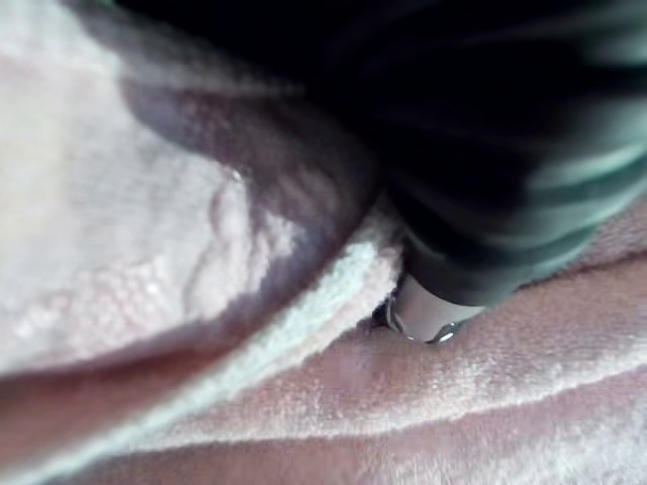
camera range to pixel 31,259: 7.7 centimeters
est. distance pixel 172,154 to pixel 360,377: 7.6 centimeters
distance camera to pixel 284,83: 8.0 centimeters
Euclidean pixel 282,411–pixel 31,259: 7.5 centimeters
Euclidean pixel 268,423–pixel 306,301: 3.7 centimeters
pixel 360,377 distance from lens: 8.5 centimeters
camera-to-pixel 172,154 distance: 7.6 centimeters
